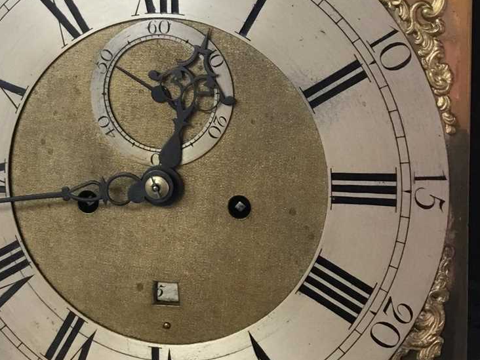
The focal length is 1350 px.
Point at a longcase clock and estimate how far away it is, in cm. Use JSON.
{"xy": [181, 82], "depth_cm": 70.3}
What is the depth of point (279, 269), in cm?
70.4
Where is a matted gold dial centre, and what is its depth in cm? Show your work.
Pixel: (181, 229)
Edges: (10, 181), (323, 223)
Size in pixels = sqrt((323 - 10)^2 + (223 - 181)^2) = 316 px
Real size: about 16.7 cm
Depth = focal length * real size / size in pixels = 1350 * 16.7 / 316 = 71.3 cm
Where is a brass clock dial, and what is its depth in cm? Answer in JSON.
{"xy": [236, 211], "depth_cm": 70.4}
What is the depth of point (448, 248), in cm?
68.4
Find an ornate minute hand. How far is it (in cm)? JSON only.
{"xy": [90, 191], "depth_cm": 71.7}
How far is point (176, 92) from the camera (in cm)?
70.5
